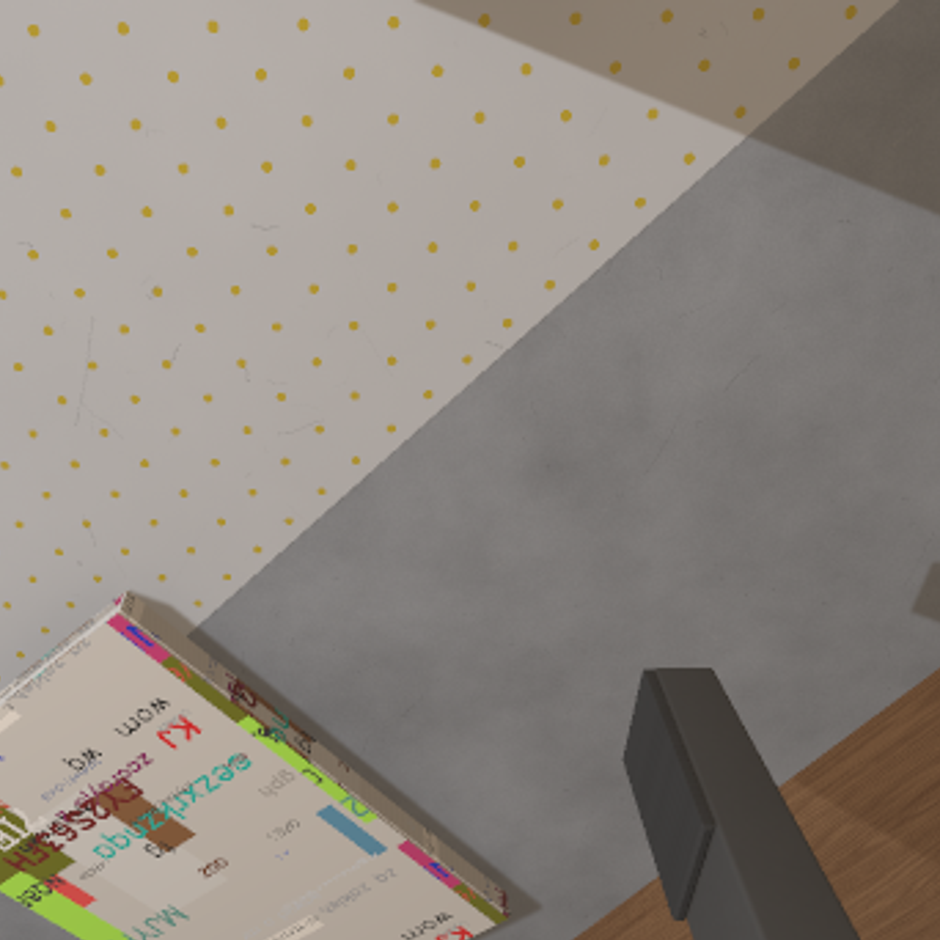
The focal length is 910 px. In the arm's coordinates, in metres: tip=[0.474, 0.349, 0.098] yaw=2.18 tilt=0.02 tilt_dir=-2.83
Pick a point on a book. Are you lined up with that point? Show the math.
Book: pixel (193, 823)
Where the gripper would land: (321, 315)
Offset right in the picture ≈ -0.053 m
Offset up in the picture ≈ -0.200 m
Picture right, in the arm's axes = (cos(yaw), sin(yaw)) = (cos(2.18), sin(2.18)) = (-0.572, 0.820)
Picture up, in the arm's axes = (-sin(yaw), cos(yaw)) = (-0.820, -0.572)
Move = offset right · picture right + offset up · picture up = -0.053 · (-0.572, 0.820) + (-0.200) · (-0.820, -0.572) = (0.194, 0.071) m
New position = tip + move = (0.474, 0.349) + (0.194, 0.071) = (0.668, 0.420) m
Length of the move = √(0.194² + 0.071²) = 0.207 m
Lined up (within 0.02 m)? 0.207 ≥ 0.02, so no
